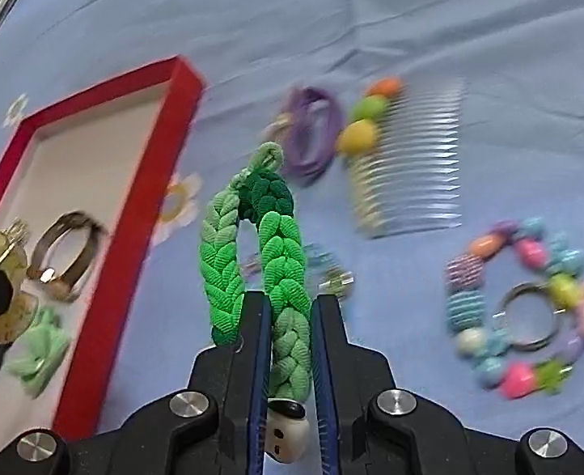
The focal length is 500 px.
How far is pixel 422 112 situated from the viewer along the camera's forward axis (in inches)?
8.58

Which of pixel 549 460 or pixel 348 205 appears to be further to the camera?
pixel 348 205

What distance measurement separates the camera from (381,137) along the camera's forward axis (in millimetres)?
217

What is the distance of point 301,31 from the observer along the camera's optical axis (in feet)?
0.95

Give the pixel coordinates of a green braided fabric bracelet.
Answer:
[248, 255]

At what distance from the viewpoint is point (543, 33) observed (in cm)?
20.1

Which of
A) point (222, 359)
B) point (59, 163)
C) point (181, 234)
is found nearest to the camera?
point (222, 359)

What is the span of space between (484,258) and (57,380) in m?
0.24

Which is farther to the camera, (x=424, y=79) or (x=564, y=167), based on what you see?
(x=424, y=79)

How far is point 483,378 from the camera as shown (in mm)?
157

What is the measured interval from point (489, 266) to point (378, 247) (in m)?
0.05

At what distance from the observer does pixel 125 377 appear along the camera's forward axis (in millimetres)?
237

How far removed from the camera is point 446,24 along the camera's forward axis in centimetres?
23.2

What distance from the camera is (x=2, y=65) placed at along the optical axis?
1.970 ft

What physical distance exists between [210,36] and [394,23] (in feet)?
0.50

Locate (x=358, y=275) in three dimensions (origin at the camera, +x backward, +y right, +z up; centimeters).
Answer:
(-20.1, 2.7, -1.6)

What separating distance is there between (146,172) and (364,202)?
12.9 cm

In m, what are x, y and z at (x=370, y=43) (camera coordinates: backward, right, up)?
(-0.255, 0.044, 0.105)
